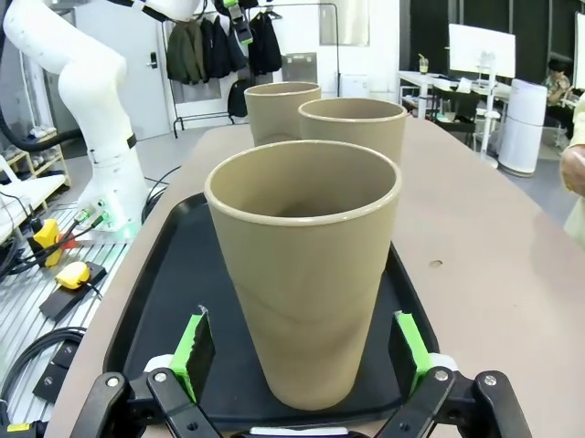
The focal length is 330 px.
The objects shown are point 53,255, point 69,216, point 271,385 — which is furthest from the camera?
point 69,216

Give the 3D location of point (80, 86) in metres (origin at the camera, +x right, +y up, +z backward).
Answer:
(-0.383, 0.258, -0.466)

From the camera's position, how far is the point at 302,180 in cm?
18.6

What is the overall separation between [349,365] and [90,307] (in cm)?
49.7

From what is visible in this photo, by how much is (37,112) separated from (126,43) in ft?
4.331

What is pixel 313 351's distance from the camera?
0.157 meters

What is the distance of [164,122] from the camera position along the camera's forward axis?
3745 millimetres

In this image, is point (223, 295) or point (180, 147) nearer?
point (223, 295)

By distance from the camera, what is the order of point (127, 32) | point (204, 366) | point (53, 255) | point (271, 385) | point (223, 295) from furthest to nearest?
1. point (127, 32)
2. point (53, 255)
3. point (223, 295)
4. point (271, 385)
5. point (204, 366)

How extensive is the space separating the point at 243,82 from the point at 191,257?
3.661 m

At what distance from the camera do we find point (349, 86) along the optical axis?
11.802 ft

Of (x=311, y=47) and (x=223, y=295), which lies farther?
(x=311, y=47)

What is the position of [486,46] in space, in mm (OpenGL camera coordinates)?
(1601, 1542, -2140)

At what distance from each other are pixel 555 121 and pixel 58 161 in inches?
255.46

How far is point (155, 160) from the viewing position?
3.123m

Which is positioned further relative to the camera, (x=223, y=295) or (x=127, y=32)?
(x=127, y=32)

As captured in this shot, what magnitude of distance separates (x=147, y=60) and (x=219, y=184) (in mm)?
4084

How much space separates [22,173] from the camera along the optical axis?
2369 millimetres

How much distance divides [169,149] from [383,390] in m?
3.613

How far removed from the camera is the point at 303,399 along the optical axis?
7.62 inches

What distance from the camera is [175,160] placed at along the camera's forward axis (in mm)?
3060

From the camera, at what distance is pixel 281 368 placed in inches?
6.88

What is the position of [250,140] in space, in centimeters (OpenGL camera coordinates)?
(-9.7, 19.7, -70.2)
